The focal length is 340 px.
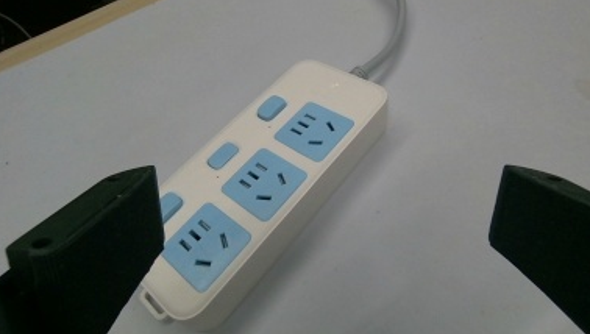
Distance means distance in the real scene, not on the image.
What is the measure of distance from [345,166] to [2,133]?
29.4 centimetres

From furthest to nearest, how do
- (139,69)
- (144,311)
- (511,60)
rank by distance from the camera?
1. (139,69)
2. (511,60)
3. (144,311)

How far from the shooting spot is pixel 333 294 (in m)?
0.17

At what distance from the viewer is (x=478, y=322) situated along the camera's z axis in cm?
14.8

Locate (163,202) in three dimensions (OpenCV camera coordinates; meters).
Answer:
(-0.068, 0.018, 0.176)

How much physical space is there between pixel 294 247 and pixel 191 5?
29.2cm

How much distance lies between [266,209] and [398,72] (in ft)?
0.49

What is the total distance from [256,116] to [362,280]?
0.362ft

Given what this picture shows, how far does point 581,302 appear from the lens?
0.227 feet

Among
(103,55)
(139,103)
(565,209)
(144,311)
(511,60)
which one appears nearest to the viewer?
(565,209)

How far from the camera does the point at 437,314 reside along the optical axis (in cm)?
15.2

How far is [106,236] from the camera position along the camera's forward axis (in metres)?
0.07

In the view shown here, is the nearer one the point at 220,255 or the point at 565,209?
the point at 565,209

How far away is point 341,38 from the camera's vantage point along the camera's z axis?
28.1cm

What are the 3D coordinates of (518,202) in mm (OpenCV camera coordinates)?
(55, 9, 82)

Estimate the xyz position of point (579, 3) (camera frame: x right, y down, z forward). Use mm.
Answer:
(216, -124, 254)

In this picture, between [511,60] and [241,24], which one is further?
[241,24]

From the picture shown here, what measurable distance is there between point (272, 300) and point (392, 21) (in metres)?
0.24

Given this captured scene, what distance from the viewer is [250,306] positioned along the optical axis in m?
0.17

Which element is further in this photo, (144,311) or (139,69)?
(139,69)

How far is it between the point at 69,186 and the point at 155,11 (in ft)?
0.70

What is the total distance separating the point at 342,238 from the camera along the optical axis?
18.1 cm

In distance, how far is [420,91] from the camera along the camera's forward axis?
0.760ft
